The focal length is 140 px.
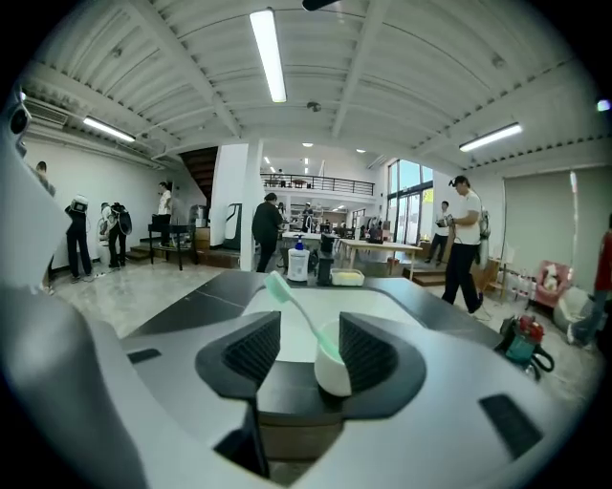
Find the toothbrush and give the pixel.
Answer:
(295, 303)

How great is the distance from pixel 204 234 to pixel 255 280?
300.7cm

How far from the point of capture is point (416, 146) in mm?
2189

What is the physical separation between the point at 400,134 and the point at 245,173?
294.7 centimetres

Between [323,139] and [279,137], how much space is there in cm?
80.7

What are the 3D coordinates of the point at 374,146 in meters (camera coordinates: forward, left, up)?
(2.317, -1.316, 1.869)

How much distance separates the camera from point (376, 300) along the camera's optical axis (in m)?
0.41

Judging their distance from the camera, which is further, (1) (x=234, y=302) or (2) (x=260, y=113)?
(2) (x=260, y=113)

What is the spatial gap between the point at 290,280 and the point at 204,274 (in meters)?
2.44

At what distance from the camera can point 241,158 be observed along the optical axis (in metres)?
2.91

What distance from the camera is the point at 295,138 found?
228.6 cm

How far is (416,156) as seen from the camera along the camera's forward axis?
2.32 meters

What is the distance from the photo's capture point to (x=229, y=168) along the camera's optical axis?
272.9 cm

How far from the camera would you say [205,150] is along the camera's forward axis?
8.756 ft

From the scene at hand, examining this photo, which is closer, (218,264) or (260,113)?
(260,113)

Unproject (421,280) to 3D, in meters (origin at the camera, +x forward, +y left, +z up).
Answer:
(2.219, -2.140, -0.686)

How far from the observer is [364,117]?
178.4 centimetres

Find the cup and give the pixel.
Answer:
[333, 368]

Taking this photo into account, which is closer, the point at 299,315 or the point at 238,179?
the point at 299,315
